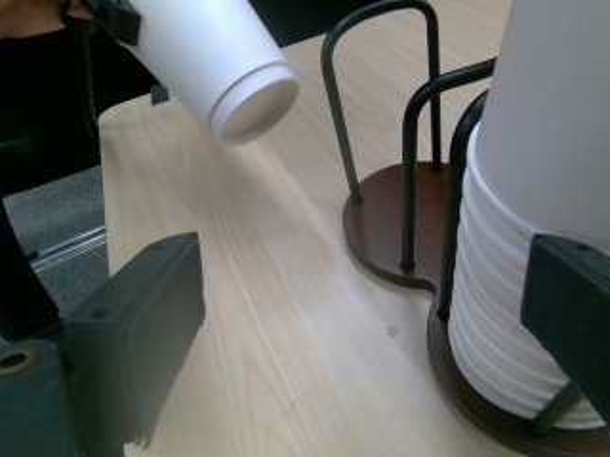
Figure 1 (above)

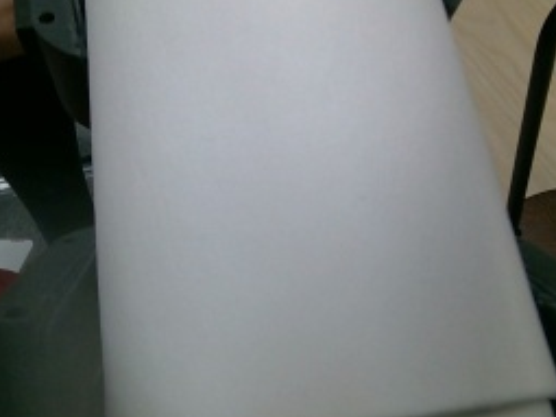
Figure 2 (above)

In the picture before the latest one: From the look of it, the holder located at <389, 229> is 10.3 in from the camera.
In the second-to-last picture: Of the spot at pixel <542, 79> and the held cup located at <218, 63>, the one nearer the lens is the spot at pixel <542, 79>.
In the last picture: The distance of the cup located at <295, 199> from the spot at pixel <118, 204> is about 0.9 in.
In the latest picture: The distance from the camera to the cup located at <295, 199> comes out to 2.2 in.
